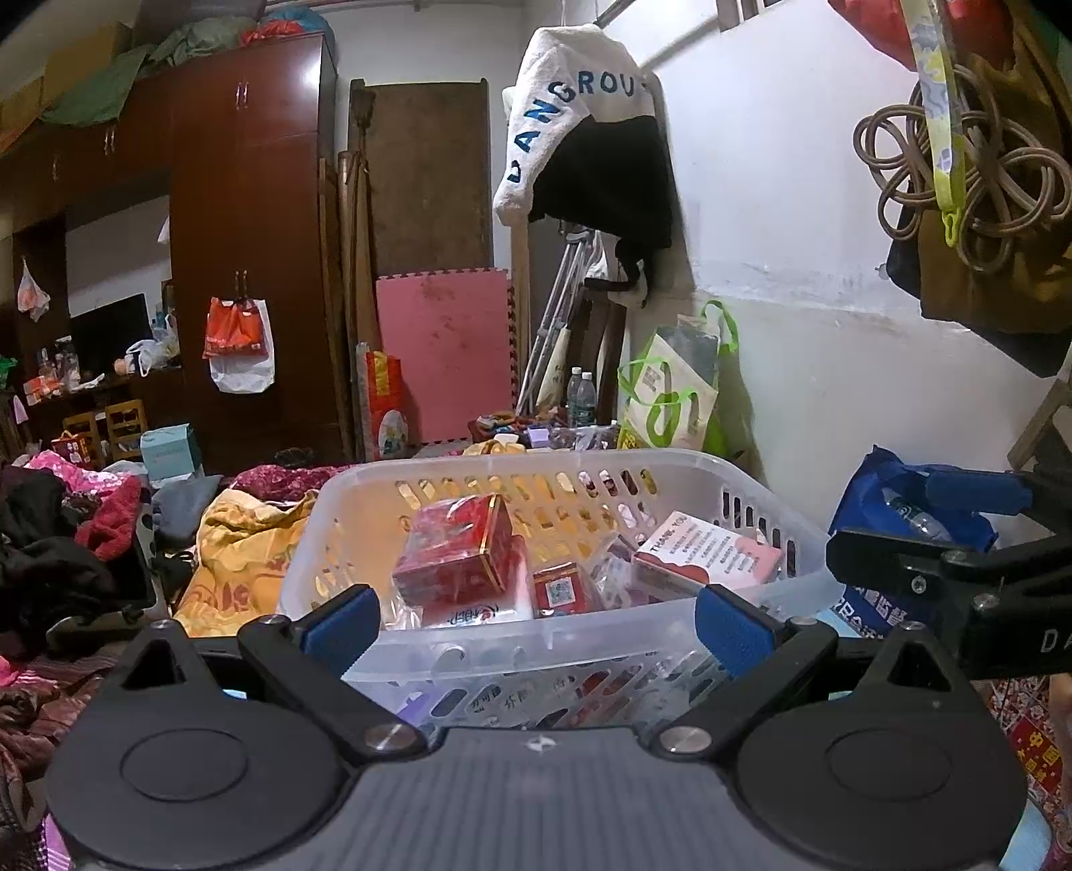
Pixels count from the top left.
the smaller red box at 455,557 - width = 54 millimetres
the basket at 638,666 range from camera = 213 millimetres
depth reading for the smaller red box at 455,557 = 220 millimetres
